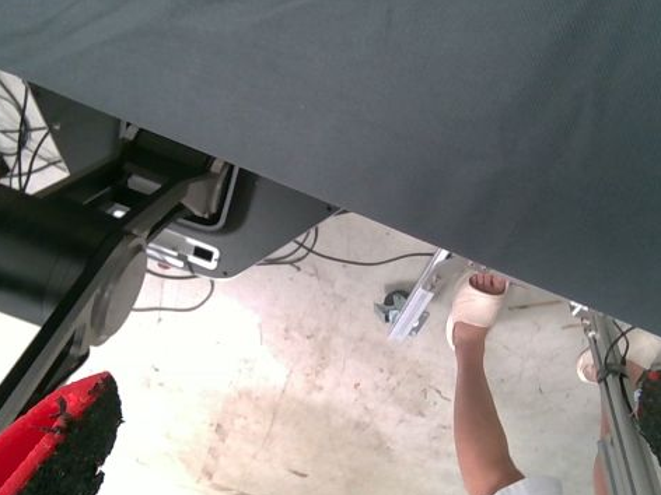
- Guess how far the spot at x=268, y=358 is from the lens.
- 140 centimeters
- How far do you reckon the spot at x=570, y=126 is from the spot at x=653, y=175?
- 4 centimeters
- Measure how far the spot at x=268, y=358 and the spot at x=432, y=171 are from each other.
- 123 centimeters
- closer to camera: the spot at x=432, y=171 or the spot at x=304, y=332?
- the spot at x=432, y=171
- How far back from the lens is the spot at x=175, y=280?
- 130 centimeters
